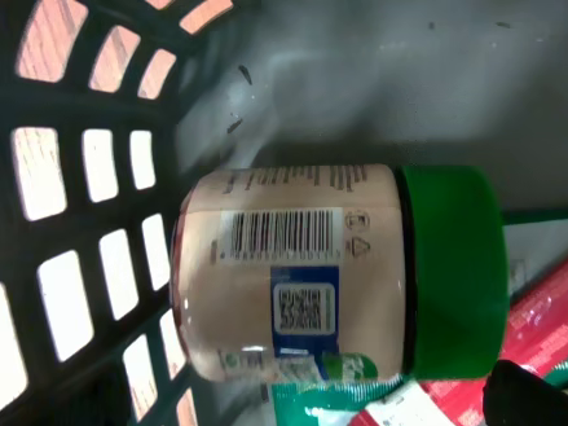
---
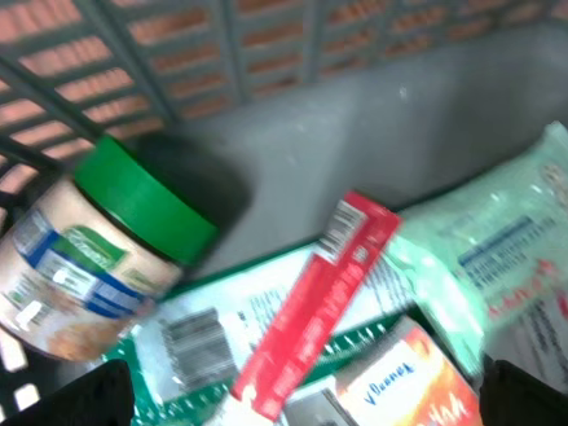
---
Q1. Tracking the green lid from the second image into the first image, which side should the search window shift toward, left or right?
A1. Right.

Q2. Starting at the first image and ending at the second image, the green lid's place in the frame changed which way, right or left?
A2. Left.

